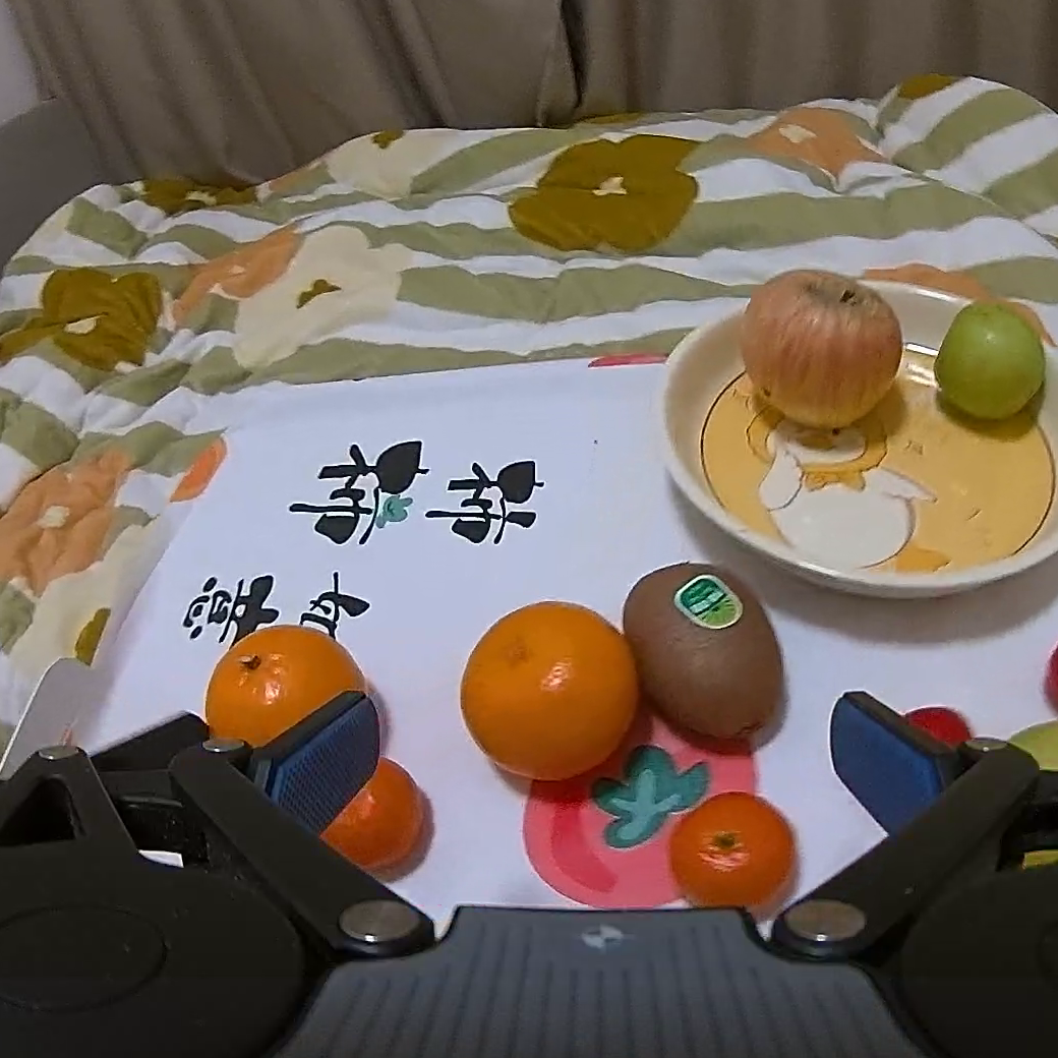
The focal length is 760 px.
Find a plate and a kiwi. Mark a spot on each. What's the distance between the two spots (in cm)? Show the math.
Plate: pixel (919, 498), depth ≈ 30.0 cm
Kiwi: pixel (698, 632), depth ≈ 23.8 cm
Difference across the image ≈ 11.3 cm
Depth difference = 30.0 - 23.8 = 6.2 cm
Distance = sqrt(difference across the image^2 + depth difference^2) = sqrt(11.3^2 + 6.2^2) = 12.9 cm
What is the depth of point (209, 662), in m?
0.306
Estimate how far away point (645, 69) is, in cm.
117.4
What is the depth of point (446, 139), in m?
1.133
